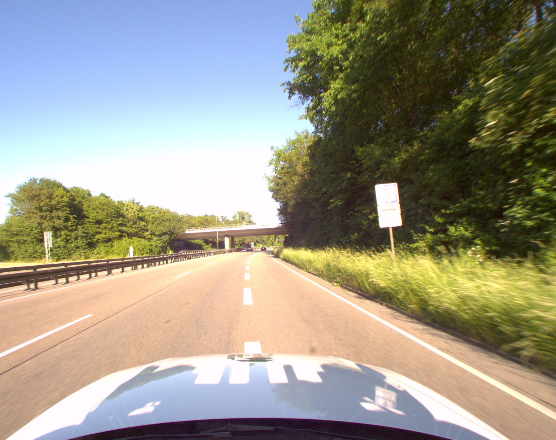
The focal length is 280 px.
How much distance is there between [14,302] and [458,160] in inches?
589

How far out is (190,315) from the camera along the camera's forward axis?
5963 millimetres

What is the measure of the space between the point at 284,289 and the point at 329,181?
12960 mm

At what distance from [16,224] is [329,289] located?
207 ft

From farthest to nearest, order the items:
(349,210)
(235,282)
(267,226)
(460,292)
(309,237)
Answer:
(267,226) > (309,237) > (349,210) > (235,282) > (460,292)

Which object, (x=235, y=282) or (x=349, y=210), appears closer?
(x=235, y=282)

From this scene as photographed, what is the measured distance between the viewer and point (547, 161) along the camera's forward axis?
24.9 ft

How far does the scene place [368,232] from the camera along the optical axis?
59.1 ft

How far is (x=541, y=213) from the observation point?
714cm

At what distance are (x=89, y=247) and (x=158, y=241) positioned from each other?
18.3 m

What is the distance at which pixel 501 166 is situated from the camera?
8.62 meters

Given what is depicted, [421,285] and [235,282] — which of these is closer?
[421,285]

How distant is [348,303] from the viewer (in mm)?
7637

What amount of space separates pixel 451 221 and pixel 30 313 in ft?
42.8

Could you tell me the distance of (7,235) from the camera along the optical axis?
44.1 m

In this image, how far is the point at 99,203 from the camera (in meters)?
62.7

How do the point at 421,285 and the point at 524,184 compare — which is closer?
the point at 421,285

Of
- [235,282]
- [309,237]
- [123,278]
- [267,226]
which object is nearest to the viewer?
[235,282]

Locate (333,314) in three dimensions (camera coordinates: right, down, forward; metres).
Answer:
(1.21, 2.09, 6.32)

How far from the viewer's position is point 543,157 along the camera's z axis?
7604 millimetres

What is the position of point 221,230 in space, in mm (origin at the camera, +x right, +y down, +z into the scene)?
(-16089, 2922, 77278)

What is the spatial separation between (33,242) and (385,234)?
60.6m

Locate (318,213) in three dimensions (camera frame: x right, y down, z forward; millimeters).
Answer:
(3821, -500, 28594)
